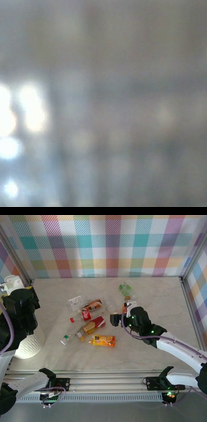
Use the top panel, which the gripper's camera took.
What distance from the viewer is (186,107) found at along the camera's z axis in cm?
14.5

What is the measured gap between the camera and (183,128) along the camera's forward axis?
0.476ft

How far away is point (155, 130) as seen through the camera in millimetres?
144

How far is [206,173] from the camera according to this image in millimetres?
144

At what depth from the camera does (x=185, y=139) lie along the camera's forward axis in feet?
0.475

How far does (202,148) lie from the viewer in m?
0.145

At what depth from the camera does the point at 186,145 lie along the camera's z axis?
14.5 cm
